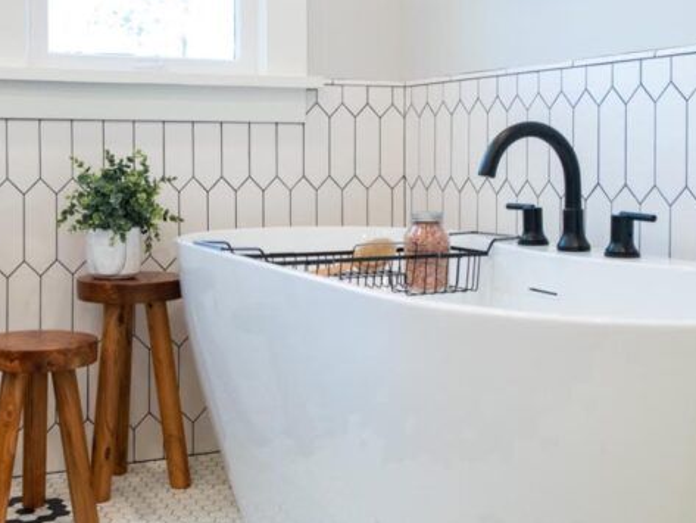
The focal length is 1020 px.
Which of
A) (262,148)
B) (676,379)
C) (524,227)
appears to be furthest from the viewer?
(262,148)

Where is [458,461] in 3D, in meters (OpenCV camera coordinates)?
(0.14, 0.26, 1.35)

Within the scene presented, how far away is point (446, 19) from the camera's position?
108 inches

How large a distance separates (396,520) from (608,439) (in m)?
0.37

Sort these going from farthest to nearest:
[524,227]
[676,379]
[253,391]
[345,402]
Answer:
[524,227] → [253,391] → [345,402] → [676,379]

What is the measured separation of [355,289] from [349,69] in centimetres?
149

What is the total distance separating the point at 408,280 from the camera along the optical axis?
225 centimetres

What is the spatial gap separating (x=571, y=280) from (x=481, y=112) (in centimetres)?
73

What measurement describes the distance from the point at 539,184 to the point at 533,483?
1219 mm

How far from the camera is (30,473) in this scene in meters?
2.27

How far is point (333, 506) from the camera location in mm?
1658

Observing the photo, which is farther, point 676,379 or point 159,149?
point 159,149

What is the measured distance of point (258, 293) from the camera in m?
1.84

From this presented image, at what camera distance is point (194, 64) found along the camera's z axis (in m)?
2.71

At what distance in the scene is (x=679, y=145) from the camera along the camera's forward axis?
2.02 meters

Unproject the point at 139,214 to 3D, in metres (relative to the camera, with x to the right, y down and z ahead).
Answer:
(-0.49, -0.11, 2.37)

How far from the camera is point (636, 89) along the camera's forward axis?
2114 mm

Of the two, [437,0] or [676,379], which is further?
[437,0]

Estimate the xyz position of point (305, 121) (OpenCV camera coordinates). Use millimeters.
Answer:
(-119, -387, 2810)

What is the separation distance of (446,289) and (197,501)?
76cm

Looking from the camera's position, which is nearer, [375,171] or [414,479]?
[414,479]

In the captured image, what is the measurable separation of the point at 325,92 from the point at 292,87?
0.12 m

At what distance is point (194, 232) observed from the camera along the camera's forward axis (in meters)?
2.68
